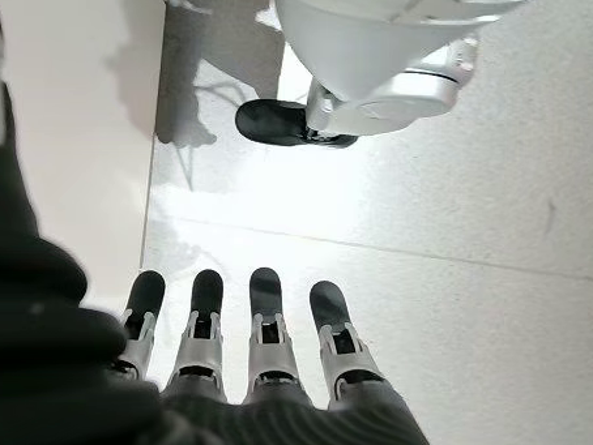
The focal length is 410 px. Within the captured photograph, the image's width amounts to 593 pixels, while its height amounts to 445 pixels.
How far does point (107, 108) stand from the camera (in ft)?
1.19

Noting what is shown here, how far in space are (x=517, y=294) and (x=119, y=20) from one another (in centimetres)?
70.3

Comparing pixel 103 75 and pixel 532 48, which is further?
pixel 532 48

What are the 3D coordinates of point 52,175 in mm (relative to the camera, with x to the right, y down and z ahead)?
(-178, -34, 277)

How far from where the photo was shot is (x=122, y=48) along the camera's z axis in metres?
0.38

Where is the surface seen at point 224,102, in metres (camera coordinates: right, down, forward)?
(-0.109, -0.181, 0.602)

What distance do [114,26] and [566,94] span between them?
65.6 centimetres

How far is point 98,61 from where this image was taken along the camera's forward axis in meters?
0.33

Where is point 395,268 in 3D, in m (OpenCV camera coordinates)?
(0.152, 0.072, 0.704)

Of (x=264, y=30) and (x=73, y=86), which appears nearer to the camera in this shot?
(x=73, y=86)

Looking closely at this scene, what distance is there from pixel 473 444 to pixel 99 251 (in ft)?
2.27

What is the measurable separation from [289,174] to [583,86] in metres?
0.45

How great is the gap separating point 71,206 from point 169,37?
0.36 metres

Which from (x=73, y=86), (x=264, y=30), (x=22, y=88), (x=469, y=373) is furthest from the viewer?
(x=469, y=373)

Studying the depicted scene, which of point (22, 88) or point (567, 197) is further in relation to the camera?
point (567, 197)

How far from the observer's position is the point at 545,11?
2.184 feet

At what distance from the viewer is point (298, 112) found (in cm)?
60.4

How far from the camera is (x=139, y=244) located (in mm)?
558

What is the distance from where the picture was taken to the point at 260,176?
0.63 m

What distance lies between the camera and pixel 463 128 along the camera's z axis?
26.76 inches

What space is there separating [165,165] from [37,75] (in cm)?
36.5

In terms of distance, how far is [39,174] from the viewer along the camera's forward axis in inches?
10.16

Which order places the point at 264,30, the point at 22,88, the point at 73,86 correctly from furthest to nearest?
the point at 264,30
the point at 73,86
the point at 22,88
